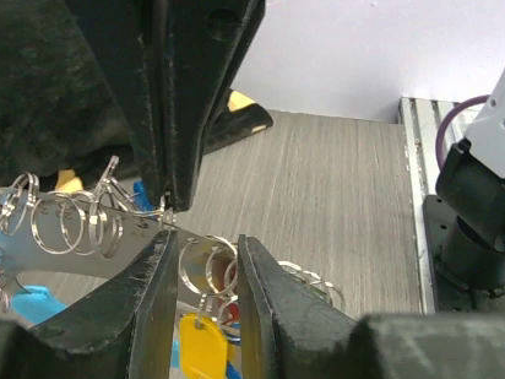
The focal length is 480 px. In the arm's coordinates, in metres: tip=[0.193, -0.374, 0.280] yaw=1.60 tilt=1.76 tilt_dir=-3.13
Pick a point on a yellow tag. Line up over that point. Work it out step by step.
Yellow tag: pixel (202, 341)
Where the gripper would land: (205, 241)
Gap right in the picture: about -0.004 m
Gap up in the picture: about -0.004 m
Picture right, in the arm's axes = (cos(yaw), sin(yaw)) = (cos(1.60), sin(1.60)) = (-0.029, 1.000)
Picture up, in the arm's axes = (-sin(yaw), cos(yaw)) = (-1.000, -0.029)
Move = gap right * picture right + gap up * picture up = -0.004 * (-0.029, 1.000) + (-0.004) * (-1.000, -0.029) = (0.004, -0.004) m
Goal = tip + move = (0.193, -0.374) + (0.004, -0.004) = (0.197, -0.378) m
Length of the move = sqrt(0.004^2 + (-0.004)^2) = 0.006 m
Already lined up (within 0.02 m)? 0.006 < 0.02, so yes
